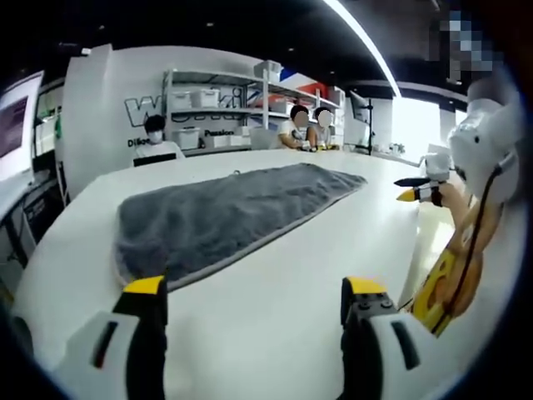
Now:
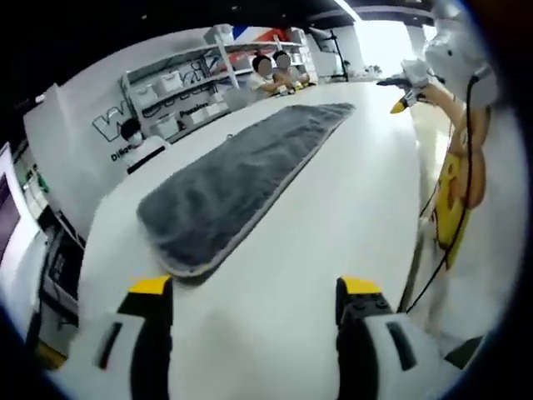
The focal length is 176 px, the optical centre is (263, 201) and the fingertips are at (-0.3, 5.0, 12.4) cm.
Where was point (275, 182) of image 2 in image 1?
[255, 235]
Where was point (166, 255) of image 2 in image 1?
[121, 260]
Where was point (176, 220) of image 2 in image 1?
[147, 232]
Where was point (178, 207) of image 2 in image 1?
[155, 221]
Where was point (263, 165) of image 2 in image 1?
[252, 214]
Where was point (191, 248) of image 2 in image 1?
[146, 265]
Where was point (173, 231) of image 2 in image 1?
[140, 240]
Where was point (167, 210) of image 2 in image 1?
[145, 218]
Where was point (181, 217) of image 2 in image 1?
[152, 231]
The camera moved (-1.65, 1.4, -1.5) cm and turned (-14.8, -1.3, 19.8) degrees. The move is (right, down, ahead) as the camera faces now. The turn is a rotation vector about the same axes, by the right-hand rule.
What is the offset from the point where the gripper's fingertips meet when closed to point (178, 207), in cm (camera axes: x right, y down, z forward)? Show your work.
Match in image 1: (155, 221)
Lens distortion: too large to triangulate
Depth by eye ~ 27.4 cm
Right of the camera ~ -14.4 cm
Down from the camera ~ 1.1 cm
Offset = (right, down, depth) - fingertips = (-14.4, 1.1, 27.4) - (-0.3, 5.0, 12.4) = (-14.1, -3.9, 15.0) cm
Between the fingers? no
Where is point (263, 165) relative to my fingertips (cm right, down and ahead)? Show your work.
Match in image 1: (252, 214)
Lens distortion: small
Corrected for the turn = (252, 214) rotated by (14.8, 1.3, -19.8) degrees = (253, 171)
Shift in x = 253 - 263 = -10 px
Pixels from centre = 253 - 263 = -10 px
Depth = (focal length * move right - pixels from centre * move ahead) / shift = (176 * (-1.65) - (-10) * (-1.5)) / (-10) = (-290.4 - 15) / (-10) = -305.4 / (-10) = 30.5 cm
Right of the camera = (x - centre x) * depth / focal length = (263 - 263) * 30.5 / 176 = 0.0 cm
Down from the camera = (y - centre y) * depth / focal length = (165 - 201) * 30.5 / 176 = -6.2 cm
Offset = (right, down, depth) - fingertips = (0.0, -6.2, 30.5) - (-0.3, 5.0, 12.4) = (0.3, -11.2, 18.1) cm
Between the fingers? no
